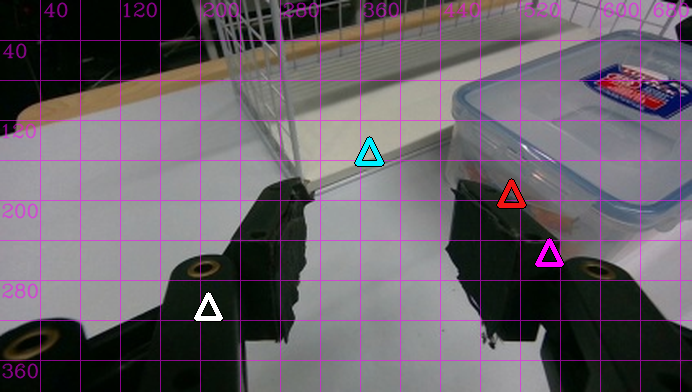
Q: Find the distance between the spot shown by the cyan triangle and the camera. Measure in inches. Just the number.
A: 10.4
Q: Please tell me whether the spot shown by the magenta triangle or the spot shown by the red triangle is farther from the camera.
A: spot shown by the red triangle
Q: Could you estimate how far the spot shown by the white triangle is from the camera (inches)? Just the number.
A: 2.4
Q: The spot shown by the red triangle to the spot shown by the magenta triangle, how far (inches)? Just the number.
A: 5.4
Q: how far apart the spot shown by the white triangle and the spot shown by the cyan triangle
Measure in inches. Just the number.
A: 8.5
